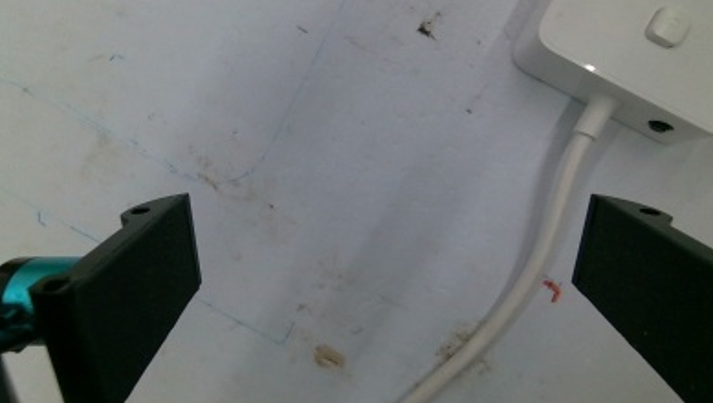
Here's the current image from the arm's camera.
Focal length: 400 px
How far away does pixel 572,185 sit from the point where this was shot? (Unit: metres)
0.185 m
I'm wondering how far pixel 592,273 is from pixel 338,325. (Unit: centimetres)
12.5 cm
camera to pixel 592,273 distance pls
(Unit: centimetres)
9.7 cm
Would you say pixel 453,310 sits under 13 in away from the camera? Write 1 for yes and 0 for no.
1
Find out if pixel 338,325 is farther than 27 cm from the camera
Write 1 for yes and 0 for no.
0
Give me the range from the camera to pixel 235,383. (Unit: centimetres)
19.8 cm
